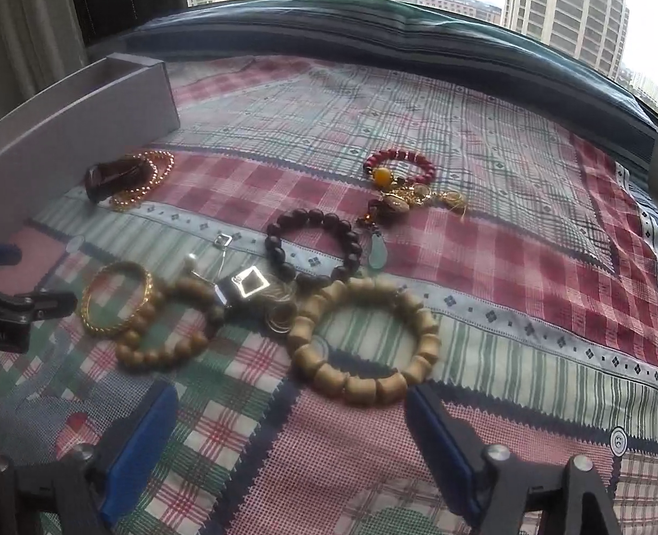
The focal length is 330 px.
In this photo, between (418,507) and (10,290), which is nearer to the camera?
(418,507)

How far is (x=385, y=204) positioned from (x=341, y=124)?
0.162 m

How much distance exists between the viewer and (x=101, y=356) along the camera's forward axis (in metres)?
0.176

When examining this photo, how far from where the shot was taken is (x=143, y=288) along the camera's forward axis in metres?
0.213

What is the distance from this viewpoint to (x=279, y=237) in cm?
23.4

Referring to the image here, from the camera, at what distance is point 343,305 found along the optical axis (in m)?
0.208

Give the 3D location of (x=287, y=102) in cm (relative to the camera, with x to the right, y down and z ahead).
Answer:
(-5.0, -22.6, 40.7)

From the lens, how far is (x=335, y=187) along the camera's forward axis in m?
0.286

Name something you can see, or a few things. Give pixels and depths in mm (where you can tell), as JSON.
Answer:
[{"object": "dark bead bracelet", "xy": [315, 249]}, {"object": "red bead bracelet", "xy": [400, 172]}, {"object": "tangled silver pendant", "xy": [245, 286], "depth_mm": 206}, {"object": "long white box", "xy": [82, 110], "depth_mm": 259}, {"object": "chunky wooden bracelet", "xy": [365, 340]}, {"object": "dark cushion", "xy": [403, 30], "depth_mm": 433}]

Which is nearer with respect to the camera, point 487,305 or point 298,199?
point 487,305

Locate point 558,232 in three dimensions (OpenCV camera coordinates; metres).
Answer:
(0.225, -0.038, 0.261)

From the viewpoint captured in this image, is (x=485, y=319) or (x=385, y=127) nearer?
(x=485, y=319)

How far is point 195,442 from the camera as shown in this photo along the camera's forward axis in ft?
0.486

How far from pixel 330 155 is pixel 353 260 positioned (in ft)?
0.476

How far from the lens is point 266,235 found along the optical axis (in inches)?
9.66

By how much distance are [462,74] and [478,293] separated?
0.430m

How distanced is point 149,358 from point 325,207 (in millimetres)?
177

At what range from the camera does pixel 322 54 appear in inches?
20.17
